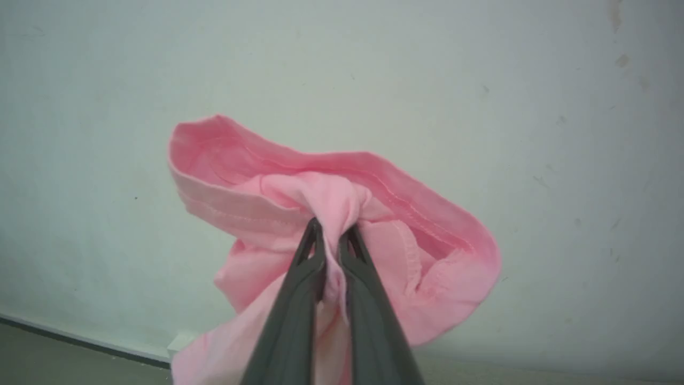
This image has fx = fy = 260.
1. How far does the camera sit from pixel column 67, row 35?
39.5 cm.
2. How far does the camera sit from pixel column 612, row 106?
34.6 cm.
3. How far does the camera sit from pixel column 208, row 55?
40.0 cm.
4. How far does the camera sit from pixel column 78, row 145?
45.4 cm.
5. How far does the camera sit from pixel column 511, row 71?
36.1 cm.
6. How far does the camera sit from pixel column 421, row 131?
41.5 cm.
